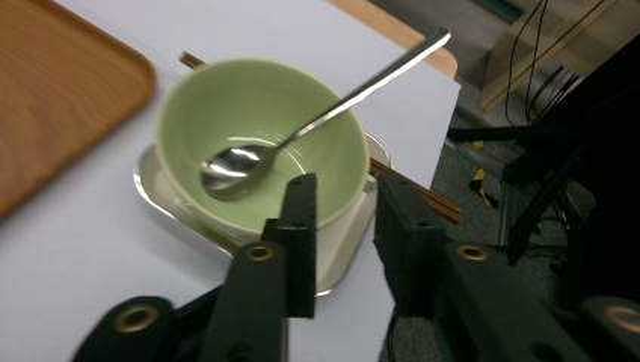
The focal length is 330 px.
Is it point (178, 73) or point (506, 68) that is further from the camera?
point (506, 68)

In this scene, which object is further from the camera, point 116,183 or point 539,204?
point 539,204

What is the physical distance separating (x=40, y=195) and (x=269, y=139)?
0.143 meters

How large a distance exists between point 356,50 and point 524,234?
1.020 metres

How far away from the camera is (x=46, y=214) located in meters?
0.187

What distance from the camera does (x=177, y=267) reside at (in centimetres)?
19.4

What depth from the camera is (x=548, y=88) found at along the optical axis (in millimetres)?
1494

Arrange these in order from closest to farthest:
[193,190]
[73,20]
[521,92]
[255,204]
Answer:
[193,190]
[255,204]
[73,20]
[521,92]

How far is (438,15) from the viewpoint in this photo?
70.03 inches

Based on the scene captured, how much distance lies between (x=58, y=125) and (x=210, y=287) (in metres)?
0.146

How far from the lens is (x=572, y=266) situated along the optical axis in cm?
111.4

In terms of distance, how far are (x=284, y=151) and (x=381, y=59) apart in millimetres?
192

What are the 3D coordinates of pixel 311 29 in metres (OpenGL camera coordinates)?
(-0.008, 0.164, -0.354)

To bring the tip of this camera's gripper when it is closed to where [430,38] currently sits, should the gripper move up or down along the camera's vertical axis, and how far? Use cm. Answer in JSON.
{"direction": "up", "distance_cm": 9.3}

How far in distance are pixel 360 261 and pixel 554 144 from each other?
3.766 ft

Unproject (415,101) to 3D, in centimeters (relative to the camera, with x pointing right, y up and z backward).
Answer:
(10.4, 8.5, -35.0)

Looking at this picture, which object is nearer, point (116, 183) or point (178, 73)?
point (116, 183)

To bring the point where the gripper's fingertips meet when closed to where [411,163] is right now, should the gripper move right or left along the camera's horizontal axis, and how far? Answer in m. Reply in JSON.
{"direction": "right", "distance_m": 0.076}

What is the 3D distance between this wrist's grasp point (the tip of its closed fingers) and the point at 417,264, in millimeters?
41

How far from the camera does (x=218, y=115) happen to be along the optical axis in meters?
0.217

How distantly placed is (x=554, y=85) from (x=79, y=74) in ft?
5.880

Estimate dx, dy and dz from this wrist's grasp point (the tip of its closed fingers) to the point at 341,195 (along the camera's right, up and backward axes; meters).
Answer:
(0.005, -0.002, -0.085)

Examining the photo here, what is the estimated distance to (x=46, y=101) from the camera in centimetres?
21.7

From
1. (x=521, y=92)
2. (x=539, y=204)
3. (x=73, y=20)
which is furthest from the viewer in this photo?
(x=521, y=92)

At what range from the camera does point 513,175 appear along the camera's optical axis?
48.90 inches

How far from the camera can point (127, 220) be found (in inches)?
7.84

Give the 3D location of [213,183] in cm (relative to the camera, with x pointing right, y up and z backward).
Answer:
(-6.5, -0.2, -20.2)
